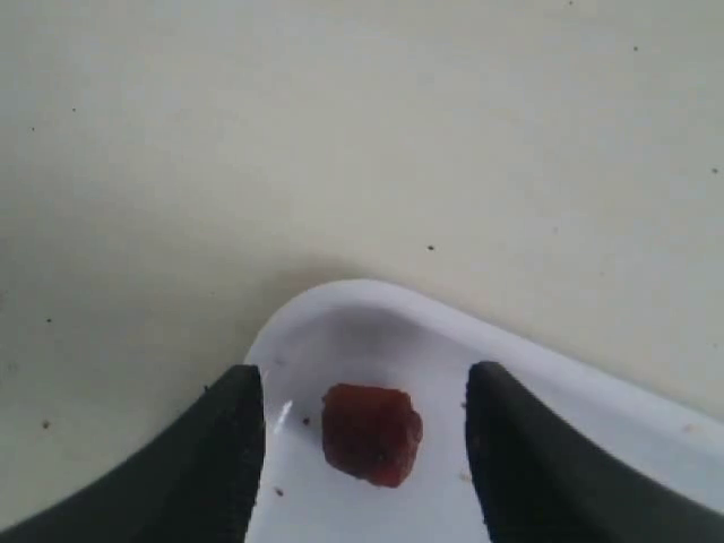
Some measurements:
- the loose date-the tray closer to camera: The loose date
- breadth of the loose date: 2.4 centimetres
